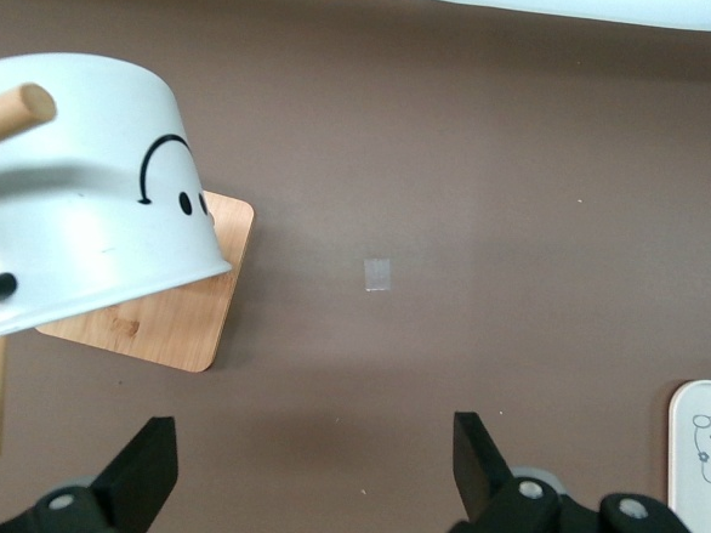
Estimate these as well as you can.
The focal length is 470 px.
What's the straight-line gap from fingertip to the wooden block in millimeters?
Roughly 294 mm

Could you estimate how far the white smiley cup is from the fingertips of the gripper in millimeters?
Roughly 108 mm

